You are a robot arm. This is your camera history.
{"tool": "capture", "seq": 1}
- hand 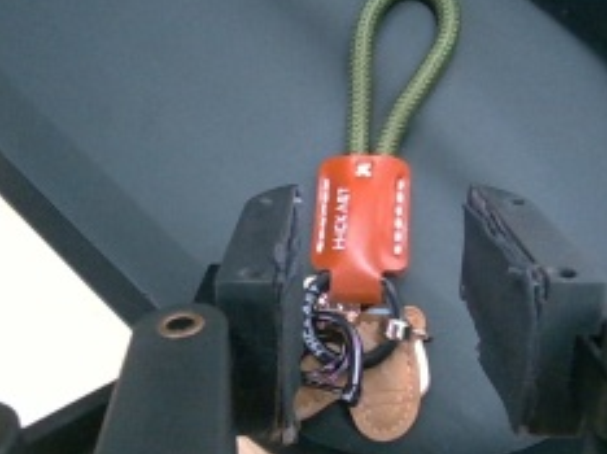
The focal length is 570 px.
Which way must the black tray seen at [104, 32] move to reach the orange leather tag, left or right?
right

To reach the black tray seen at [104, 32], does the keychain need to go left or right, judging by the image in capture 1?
left

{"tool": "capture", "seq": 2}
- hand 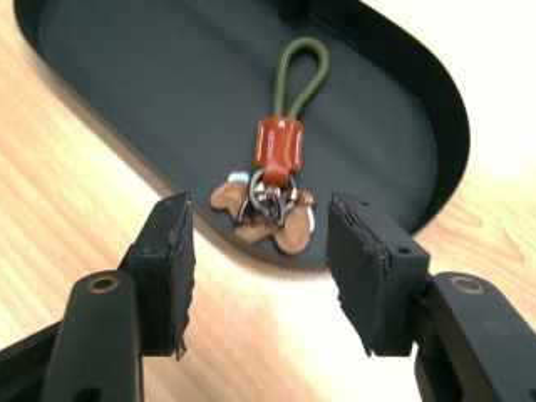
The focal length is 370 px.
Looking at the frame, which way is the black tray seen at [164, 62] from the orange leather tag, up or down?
up

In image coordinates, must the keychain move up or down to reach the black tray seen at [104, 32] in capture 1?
up

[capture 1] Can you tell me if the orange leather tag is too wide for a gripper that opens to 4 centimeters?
no

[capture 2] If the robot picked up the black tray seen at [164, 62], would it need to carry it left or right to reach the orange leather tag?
right

